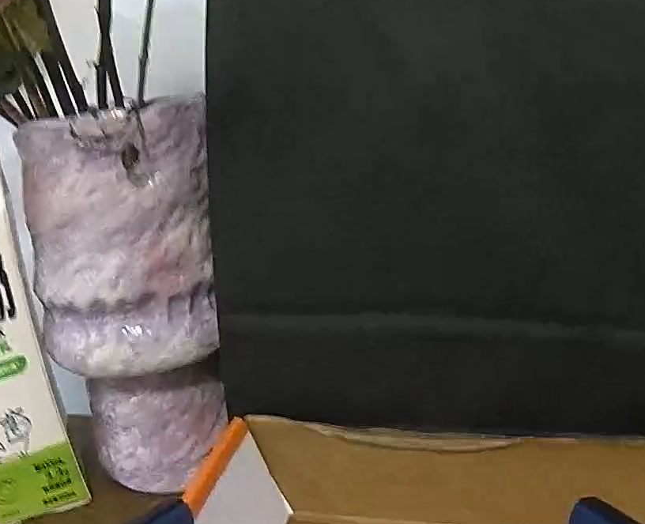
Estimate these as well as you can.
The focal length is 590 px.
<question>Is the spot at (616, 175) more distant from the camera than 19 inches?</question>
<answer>No</answer>
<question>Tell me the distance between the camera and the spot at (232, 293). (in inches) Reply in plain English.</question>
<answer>The spot at (232, 293) has a depth from the camera of 12.2 inches.</answer>
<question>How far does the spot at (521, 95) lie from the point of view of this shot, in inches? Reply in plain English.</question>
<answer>The camera sees the spot at (521, 95) at a depth of 9.9 inches.</answer>
